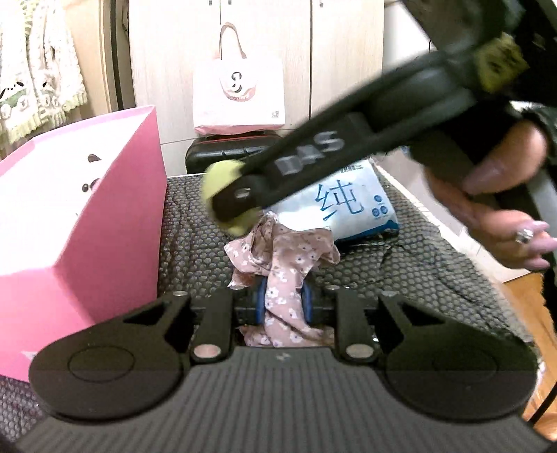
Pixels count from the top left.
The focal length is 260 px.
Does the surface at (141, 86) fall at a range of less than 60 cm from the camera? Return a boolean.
false
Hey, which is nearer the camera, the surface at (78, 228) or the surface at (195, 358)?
the surface at (195, 358)
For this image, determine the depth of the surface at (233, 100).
81.2 cm
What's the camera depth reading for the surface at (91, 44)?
68.6 cm
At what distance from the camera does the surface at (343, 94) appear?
101.6 cm
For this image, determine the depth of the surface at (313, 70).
93.3 cm
